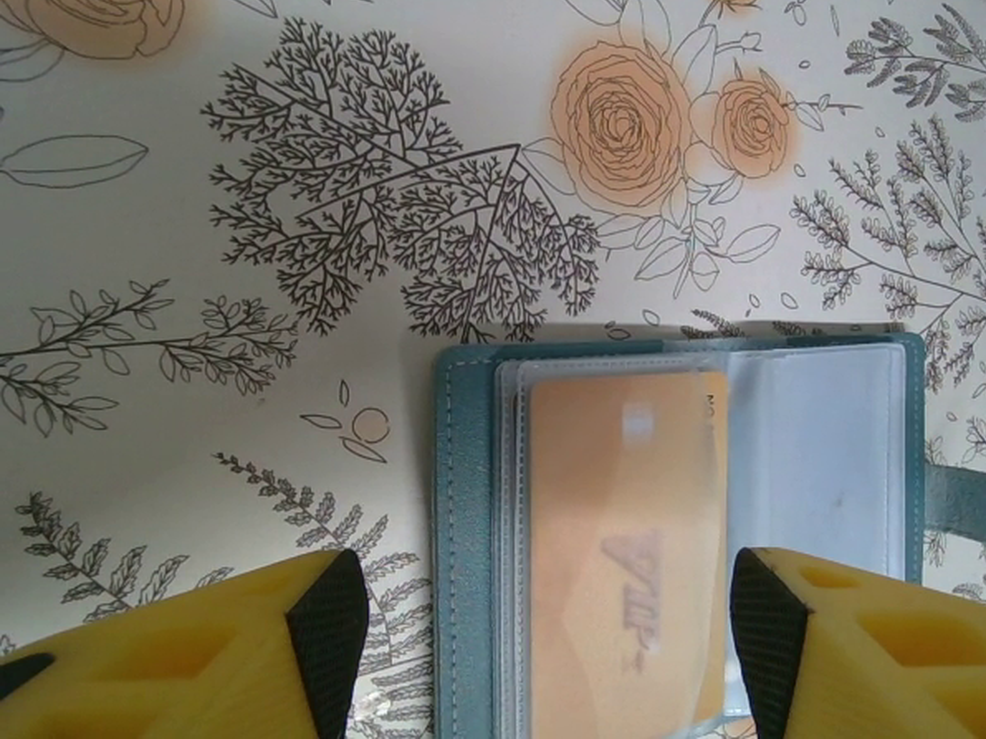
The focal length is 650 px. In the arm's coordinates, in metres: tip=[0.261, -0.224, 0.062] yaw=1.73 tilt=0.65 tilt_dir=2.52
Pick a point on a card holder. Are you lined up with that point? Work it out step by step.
Card holder: pixel (465, 508)
Going straight down, the gripper lands at: (449, 512)
Gap right in the picture ≈ 0.003 m
Gap up in the picture ≈ 0.001 m
Picture right, in the arm's axes = (cos(yaw), sin(yaw)) = (cos(1.73), sin(1.73)) = (-0.159, 0.987)
Picture up, in the arm's axes = (-sin(yaw), cos(yaw)) = (-0.987, -0.159)
Move = gap right × picture right + gap up × picture up = 0.003 × (-0.159, 0.987) + 0.001 × (-0.987, -0.159) = (-0.001, 0.003) m
Target = tip + move = (0.261, -0.224) + (-0.001, 0.003) = (0.260, -0.221) m
Length of the move = √((-0.001)² + 0.003²) = 0.003 m
Lined up (within 0.02 m)? 0.003 < 0.02, so yes
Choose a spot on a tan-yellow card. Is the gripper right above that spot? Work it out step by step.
Tan-yellow card: pixel (629, 541)
Going straight down, the gripper lands at: (449, 512)
Gap right in the picture ≈ 0.040 m
Gap up in the picture ≈ -0.010 m
Picture right, in the arm's axes = (cos(yaw), sin(yaw)) = (cos(1.73), sin(1.73)) = (-0.159, 0.987)
Picture up, in the arm's axes = (-sin(yaw), cos(yaw)) = (-0.987, -0.159)
Move = gap right × picture right + gap up × picture up = 0.040 × (-0.159, 0.987) + (-0.010) × (-0.987, -0.159) = (0.004, 0.041) m
Target = tip + move = (0.261, -0.224) + (0.004, 0.041) = (0.265, -0.183) m
Length of the move = √(0.004² + 0.041²) = 0.041 m
Lined up (within 0.02 m)? 0.041 ≥ 0.02, so no
